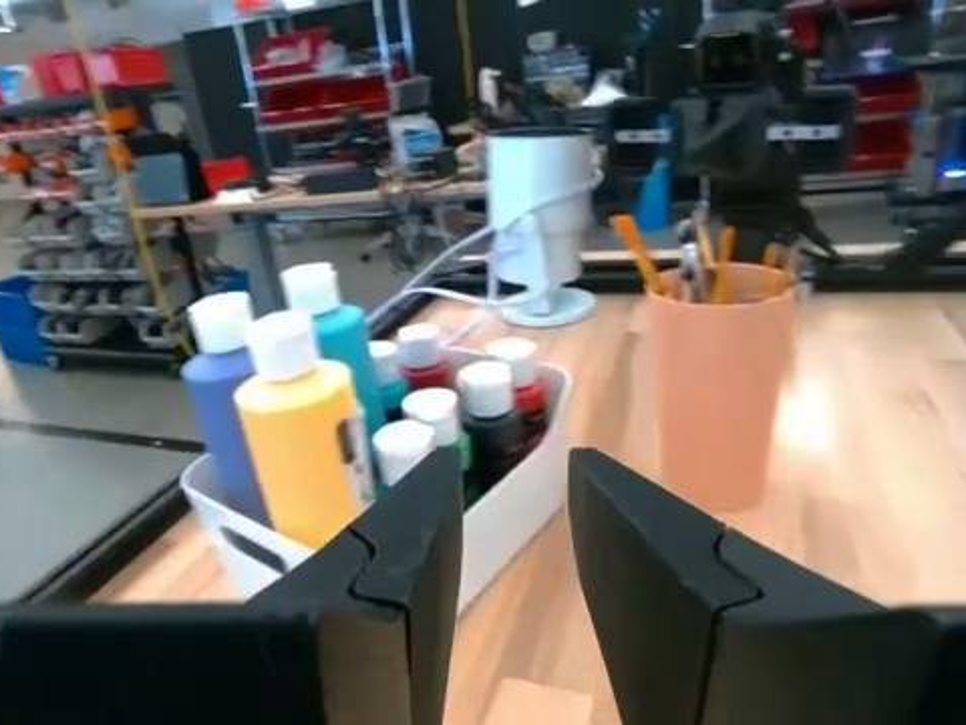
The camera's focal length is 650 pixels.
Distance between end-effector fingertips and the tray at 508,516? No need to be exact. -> 244mm
